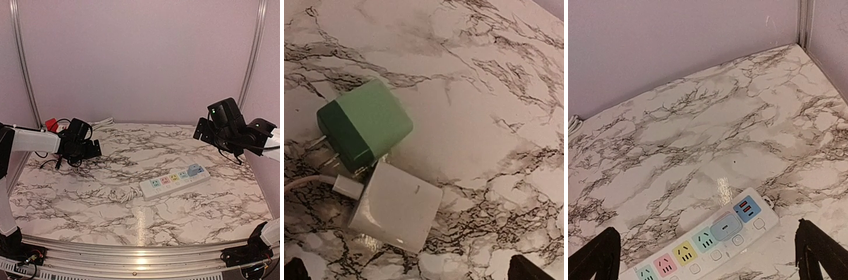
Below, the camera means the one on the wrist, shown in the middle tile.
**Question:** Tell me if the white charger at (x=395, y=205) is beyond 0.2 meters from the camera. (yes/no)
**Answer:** No.

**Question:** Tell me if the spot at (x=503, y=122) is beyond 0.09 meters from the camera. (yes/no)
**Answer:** Yes.

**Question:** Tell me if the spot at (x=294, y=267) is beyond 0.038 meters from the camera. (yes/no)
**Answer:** Yes.

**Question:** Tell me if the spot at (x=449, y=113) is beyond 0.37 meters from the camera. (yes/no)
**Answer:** No.

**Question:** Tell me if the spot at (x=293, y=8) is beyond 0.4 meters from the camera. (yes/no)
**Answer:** No.

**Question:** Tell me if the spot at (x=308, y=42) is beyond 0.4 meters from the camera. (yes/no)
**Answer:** No.

